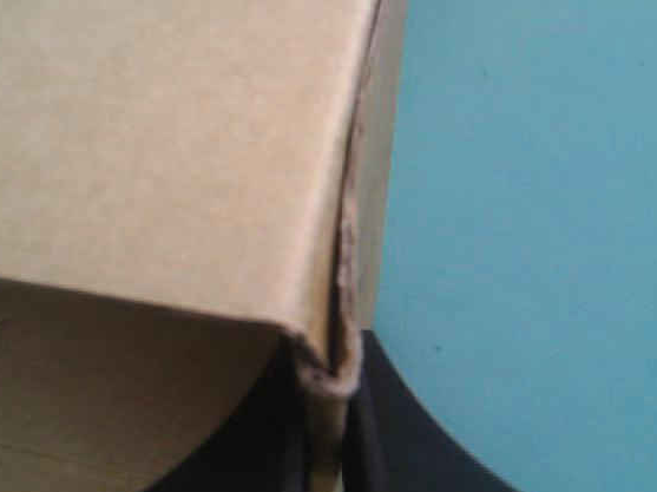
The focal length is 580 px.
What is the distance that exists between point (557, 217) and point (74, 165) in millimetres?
273

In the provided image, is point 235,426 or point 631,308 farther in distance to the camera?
point 631,308

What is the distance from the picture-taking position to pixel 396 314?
0.986 ft

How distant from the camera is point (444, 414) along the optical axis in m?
0.28

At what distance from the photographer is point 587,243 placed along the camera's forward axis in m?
0.31

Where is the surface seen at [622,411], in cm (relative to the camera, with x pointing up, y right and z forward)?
(-7.7, 13.6, 27.9)

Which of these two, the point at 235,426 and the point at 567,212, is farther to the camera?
the point at 567,212

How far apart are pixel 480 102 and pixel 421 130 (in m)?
0.04

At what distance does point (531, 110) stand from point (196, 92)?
0.910ft

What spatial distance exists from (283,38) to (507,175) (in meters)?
0.24

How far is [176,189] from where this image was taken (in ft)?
0.30

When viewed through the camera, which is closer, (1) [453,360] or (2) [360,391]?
(2) [360,391]

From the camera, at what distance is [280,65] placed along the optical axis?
10.2 cm

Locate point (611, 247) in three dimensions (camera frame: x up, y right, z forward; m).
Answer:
(0.000, 0.146, 0.305)

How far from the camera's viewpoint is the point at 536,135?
329mm

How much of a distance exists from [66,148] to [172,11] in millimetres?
34

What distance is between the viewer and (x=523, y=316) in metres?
0.30

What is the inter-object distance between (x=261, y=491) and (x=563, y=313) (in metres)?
0.26

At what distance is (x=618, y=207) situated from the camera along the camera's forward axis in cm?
31.2

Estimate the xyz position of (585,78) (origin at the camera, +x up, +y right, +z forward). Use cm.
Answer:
(9.7, 14.9, 33.8)

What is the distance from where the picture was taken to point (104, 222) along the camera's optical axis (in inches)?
3.45
